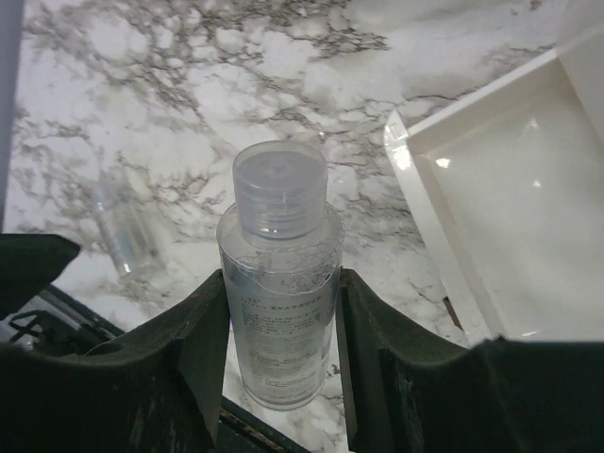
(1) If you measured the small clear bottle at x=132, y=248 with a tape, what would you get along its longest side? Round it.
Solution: Maybe 0.15 m.
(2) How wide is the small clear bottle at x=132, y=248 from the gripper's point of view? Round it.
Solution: Best guess: 0.05 m.
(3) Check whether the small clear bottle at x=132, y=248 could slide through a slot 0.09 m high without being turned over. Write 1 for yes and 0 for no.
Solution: 1
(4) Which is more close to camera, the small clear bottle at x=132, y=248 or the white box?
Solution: The closer one is the white box.
